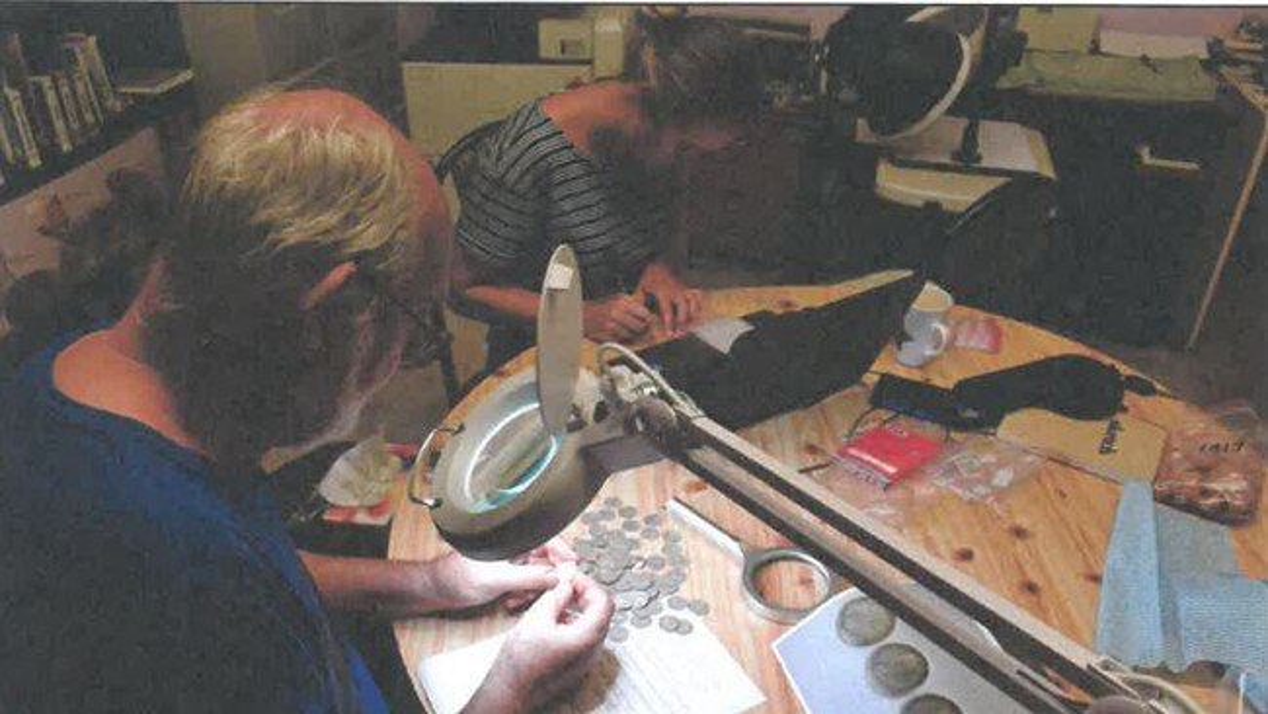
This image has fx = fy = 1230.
### What's the straight distance from the magnifying lamp near (523,441) over to the magnifier lens near (510,459) (m)? Tell me briefly.
Estimated: 0.02 metres.

### Measure the width of the blue cloth near (1177,592) from the image. Answer in m. Tell me briefly.
Best guess: 0.24 metres.

### Tell me how far it is between the blue cloth near (1177,592) and the pile of coin near (636,568). Answer in m. Tell me briefly.
Best guess: 0.60 metres.

### What's the depth of the magnifying lamp near (523,441) in this frame (m)? Tell me briefly.
About 1.11 metres from the camera.

### Which one is farther, camera-wise: the magnifier lens near (510,459) or the pile of coin? Tell me briefly.
The farther one is the pile of coin.

### Whats the length of the small red packet near (888,451)
Answer in m. Tell me briefly.
Around 0.13 metres, longest side.

